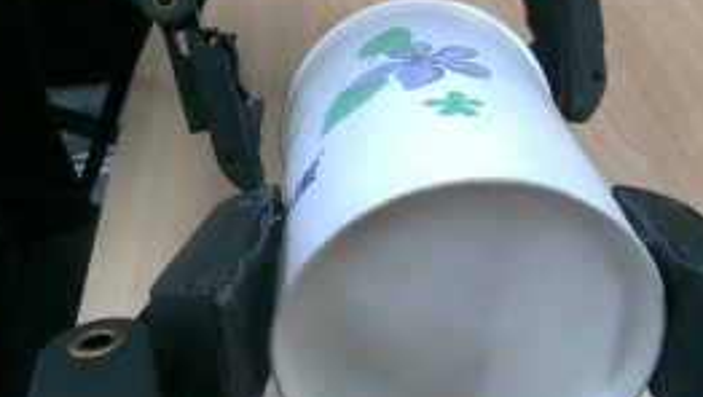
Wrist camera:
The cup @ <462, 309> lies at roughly 7.4 cm from the camera.
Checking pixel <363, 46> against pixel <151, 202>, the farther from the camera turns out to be pixel <151, 202>.
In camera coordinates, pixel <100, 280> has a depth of 27.8 cm.
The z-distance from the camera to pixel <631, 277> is 7.2 cm.
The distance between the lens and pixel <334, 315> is 7.5 cm.
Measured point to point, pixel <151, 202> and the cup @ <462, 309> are 25.7 cm apart.
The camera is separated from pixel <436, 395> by 7.9 cm.
